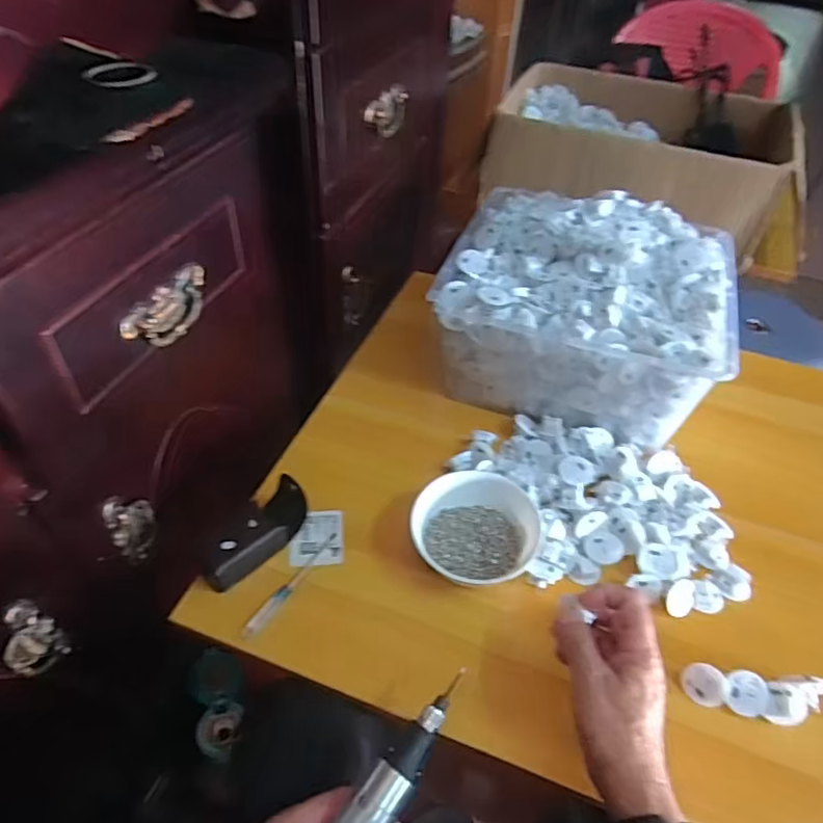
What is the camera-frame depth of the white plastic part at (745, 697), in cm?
48.1
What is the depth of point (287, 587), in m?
0.542
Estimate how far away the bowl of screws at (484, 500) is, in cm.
56.3
